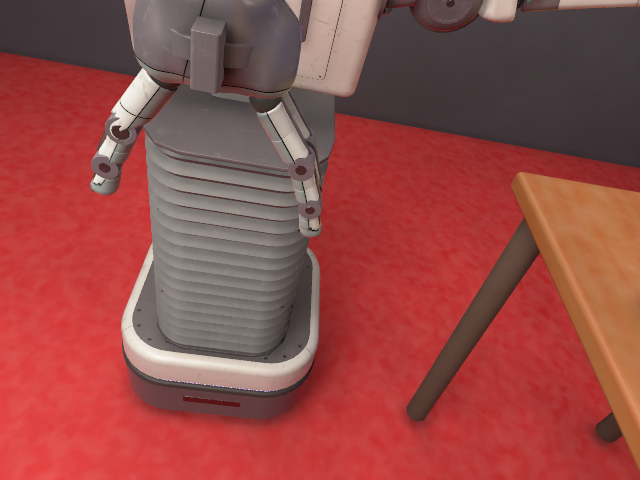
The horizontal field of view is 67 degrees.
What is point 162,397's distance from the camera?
3.889 ft

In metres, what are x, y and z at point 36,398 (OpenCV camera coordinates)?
(-0.709, 0.397, 1.218)

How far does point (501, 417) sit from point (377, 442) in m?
0.401

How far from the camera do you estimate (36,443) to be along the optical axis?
114.3cm

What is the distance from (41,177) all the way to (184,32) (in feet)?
6.026

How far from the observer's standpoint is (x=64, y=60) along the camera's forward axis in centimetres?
243.3

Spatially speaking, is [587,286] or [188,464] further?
[188,464]

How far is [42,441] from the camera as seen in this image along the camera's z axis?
1.148m

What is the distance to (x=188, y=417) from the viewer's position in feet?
4.118

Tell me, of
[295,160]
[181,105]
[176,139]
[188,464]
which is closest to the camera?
[295,160]

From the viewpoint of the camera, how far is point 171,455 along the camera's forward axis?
1.180 meters

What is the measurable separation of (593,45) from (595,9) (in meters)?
0.172

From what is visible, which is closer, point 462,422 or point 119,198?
point 462,422

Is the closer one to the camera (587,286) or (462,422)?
(587,286)

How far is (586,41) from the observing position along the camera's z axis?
7.627 feet

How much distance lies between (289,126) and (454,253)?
173.4 centimetres

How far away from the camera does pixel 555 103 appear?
2542mm

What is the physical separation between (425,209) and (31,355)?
153.9cm

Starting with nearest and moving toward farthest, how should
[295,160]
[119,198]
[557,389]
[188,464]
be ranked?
[295,160] → [188,464] → [557,389] → [119,198]

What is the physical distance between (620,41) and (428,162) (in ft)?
3.487

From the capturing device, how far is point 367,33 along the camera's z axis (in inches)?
26.64

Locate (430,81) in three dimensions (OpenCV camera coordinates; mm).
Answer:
(562, -806, 2473)

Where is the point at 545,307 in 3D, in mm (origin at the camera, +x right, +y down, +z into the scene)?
(837, 250, 1806)
